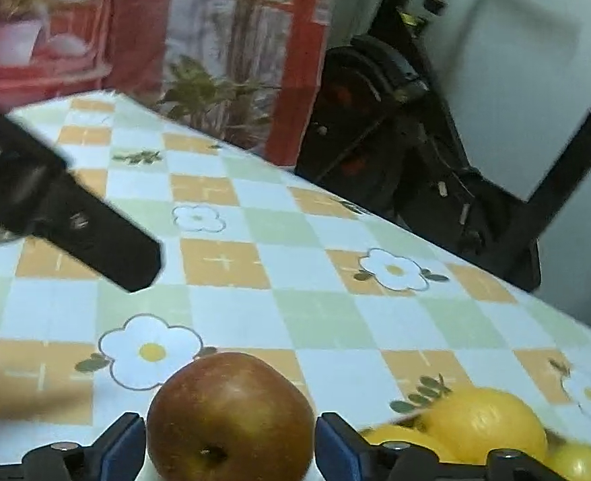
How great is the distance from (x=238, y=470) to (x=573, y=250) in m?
1.147

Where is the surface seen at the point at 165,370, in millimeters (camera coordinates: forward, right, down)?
(241, -65, 65)

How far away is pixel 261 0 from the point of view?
0.993 m

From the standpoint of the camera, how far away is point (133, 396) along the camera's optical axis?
0.222m

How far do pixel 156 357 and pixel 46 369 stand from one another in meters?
0.057

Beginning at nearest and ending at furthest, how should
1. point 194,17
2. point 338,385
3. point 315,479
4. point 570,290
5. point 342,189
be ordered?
point 315,479 → point 338,385 → point 194,17 → point 570,290 → point 342,189

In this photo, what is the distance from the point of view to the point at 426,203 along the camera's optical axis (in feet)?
3.676

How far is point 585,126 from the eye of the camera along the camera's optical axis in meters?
0.770

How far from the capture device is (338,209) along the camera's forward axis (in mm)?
453

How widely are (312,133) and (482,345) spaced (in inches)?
42.19

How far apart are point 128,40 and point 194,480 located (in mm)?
917

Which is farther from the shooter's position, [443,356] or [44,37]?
[44,37]

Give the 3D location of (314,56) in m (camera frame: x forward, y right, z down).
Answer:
(1.131, 0.054, -0.431)

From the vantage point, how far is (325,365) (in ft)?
0.896

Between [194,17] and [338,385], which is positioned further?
[194,17]

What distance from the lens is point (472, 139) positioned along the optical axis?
1.285 meters

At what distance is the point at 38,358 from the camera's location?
0.736 feet

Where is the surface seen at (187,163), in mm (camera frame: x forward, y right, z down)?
(464, -100, -74)

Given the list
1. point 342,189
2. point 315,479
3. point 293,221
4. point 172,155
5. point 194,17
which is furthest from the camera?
point 342,189

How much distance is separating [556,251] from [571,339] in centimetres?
85.4

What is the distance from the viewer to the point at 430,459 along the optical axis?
0.089m

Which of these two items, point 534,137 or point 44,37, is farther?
point 534,137

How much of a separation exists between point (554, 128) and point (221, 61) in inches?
30.93
